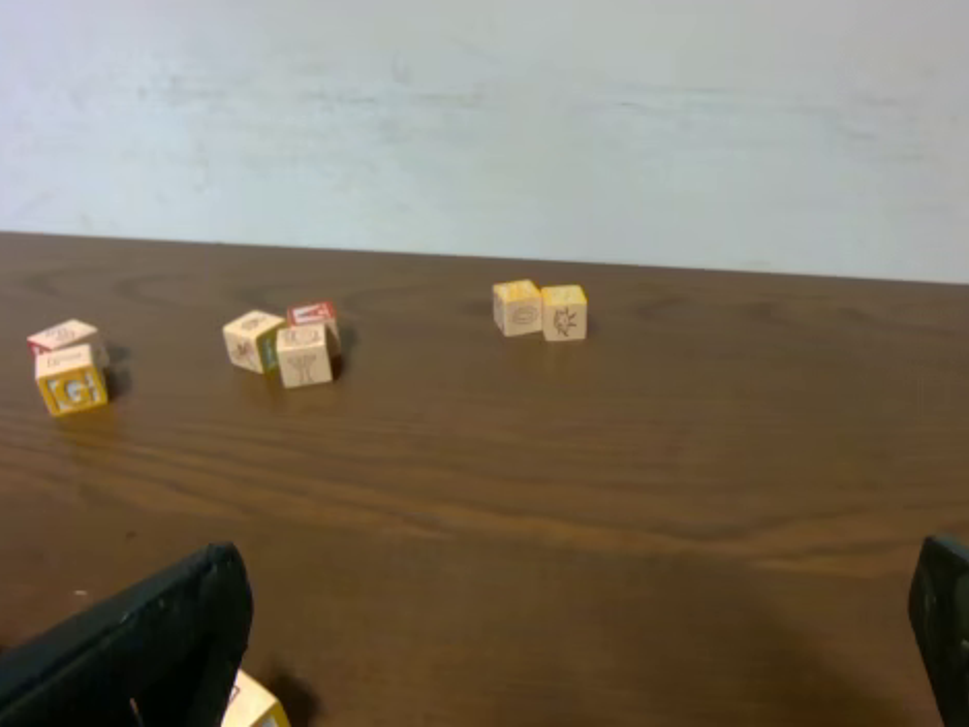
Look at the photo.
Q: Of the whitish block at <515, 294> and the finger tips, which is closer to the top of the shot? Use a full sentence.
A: The whitish block at <515, 294> is nearer the top of the shot than the finger tips.
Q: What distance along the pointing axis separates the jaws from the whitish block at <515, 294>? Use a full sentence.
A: Ignoring sideways offset, the whitish block at <515, 294> is ahead of the fingertips along the approach axis by 377 mm.
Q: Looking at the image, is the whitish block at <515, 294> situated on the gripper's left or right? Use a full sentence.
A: The whitish block at <515, 294> lies to the gripper's left.
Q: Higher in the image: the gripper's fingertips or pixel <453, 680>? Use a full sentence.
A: The gripper's fingertips are higher in the image.
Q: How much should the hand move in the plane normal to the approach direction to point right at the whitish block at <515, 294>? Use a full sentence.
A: The sideways and vertical offset from the gripper's axis to the whitish block at <515, 294> is 39 mm to the left and 88 mm down.
